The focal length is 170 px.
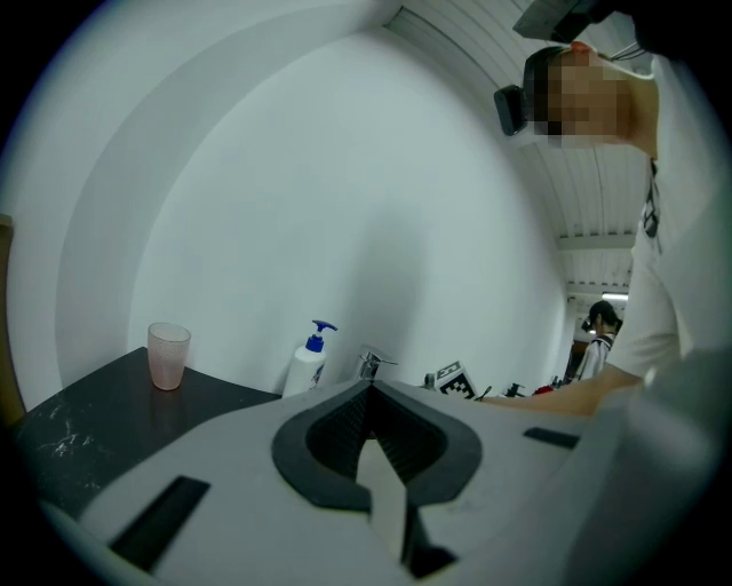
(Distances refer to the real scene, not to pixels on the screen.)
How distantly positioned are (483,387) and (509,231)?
2.630 ft

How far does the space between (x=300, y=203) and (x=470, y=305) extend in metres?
0.65

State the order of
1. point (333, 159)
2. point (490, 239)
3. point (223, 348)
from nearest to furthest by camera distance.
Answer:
1. point (223, 348)
2. point (333, 159)
3. point (490, 239)

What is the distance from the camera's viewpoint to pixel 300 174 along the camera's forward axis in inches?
13.69

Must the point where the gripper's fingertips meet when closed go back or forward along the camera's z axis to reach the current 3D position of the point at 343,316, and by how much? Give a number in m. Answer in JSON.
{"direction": "forward", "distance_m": 0.304}

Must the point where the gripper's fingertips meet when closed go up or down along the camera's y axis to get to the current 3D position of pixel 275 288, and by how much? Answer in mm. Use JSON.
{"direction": "up", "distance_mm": 63}

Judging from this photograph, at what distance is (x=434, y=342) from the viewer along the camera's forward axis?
1.750 ft

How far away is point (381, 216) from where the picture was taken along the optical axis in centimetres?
43.7

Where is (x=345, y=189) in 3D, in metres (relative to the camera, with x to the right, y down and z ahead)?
(-0.055, -0.262, 0.395)

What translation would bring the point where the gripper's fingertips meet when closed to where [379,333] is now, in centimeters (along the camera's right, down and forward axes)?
(2.2, 5.5, 34.4)

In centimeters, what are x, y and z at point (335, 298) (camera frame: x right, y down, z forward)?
(-7.6, 1.2, 40.3)

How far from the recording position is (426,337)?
20.36 inches

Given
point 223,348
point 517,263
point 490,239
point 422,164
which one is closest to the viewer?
point 223,348

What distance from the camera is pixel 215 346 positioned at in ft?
0.98

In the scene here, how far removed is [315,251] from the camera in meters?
0.38

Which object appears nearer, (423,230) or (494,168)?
(423,230)

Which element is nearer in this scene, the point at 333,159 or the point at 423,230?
the point at 333,159

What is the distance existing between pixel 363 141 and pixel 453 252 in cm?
44.9

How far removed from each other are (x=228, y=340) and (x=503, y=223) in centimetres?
113.7

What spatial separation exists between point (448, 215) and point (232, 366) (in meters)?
0.76

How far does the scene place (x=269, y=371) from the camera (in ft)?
1.15

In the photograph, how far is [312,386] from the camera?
298 mm

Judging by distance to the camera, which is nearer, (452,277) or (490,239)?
(452,277)

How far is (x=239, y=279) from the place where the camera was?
31.5 cm

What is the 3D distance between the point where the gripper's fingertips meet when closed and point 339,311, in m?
0.31

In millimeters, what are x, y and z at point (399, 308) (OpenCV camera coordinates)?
(88, 42, 473)

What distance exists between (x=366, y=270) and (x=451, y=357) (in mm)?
451
